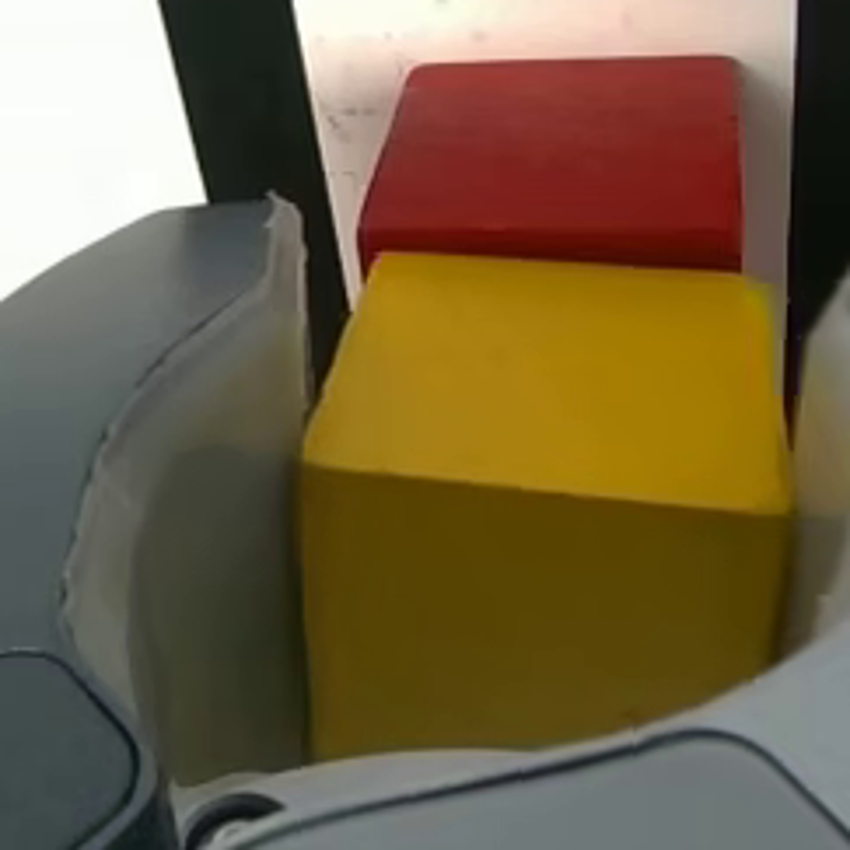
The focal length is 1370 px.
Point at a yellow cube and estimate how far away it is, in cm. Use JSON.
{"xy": [547, 501], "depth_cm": 10.9}
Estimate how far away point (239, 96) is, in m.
0.186
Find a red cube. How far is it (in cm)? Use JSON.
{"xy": [564, 162], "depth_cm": 14.9}
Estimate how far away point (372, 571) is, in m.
0.117
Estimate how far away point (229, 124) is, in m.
0.189
